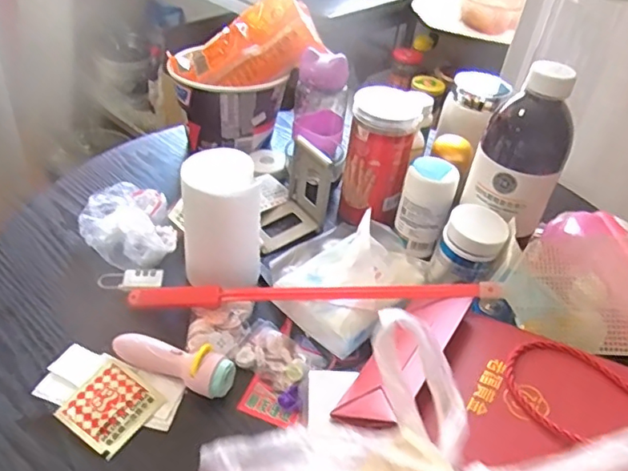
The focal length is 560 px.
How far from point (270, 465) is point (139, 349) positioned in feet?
0.83

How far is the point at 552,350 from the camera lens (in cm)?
43.5

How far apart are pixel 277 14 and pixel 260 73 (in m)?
0.10

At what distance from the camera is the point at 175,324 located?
59.5 cm

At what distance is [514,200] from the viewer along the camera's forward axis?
53.5cm

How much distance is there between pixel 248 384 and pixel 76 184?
1.209ft

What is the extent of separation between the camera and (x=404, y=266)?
0.56 metres

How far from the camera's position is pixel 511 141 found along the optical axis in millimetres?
527

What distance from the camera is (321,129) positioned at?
2.508 ft

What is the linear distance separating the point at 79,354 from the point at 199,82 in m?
0.39

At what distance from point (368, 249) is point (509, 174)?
150 millimetres

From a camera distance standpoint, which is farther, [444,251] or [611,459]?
[444,251]

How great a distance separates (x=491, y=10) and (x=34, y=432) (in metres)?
1.08

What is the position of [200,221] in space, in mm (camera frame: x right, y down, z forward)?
(-105, -13, 514)

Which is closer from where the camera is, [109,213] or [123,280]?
[123,280]

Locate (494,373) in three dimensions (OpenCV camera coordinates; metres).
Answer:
(0.136, 0.104, 0.419)

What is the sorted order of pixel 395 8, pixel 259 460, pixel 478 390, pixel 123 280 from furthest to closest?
pixel 395 8 → pixel 123 280 → pixel 478 390 → pixel 259 460

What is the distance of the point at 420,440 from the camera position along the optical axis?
0.858 feet

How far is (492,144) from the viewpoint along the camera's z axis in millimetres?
536

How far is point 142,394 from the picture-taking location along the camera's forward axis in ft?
1.53

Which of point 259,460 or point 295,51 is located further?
point 295,51

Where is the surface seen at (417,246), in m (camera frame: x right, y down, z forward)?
(0.116, 0.012, 0.623)

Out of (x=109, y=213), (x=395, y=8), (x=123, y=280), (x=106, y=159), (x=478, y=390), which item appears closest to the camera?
(x=478, y=390)
